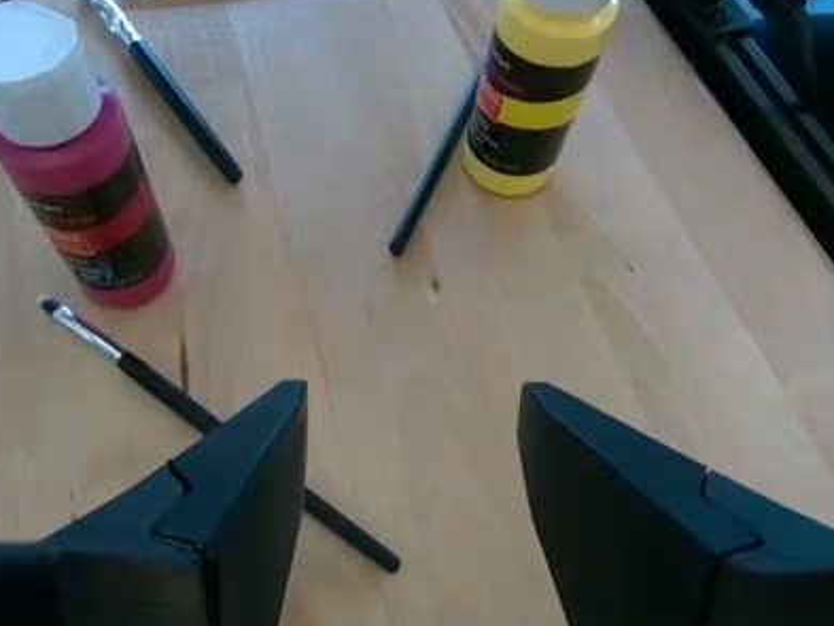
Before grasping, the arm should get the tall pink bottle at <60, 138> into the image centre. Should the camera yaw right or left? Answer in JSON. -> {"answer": "left"}
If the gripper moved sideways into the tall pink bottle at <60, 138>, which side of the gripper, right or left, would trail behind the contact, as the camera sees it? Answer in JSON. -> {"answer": "right"}
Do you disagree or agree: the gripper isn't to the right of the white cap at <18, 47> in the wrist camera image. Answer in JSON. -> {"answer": "disagree"}
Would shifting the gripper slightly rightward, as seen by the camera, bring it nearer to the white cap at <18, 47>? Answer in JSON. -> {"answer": "no"}
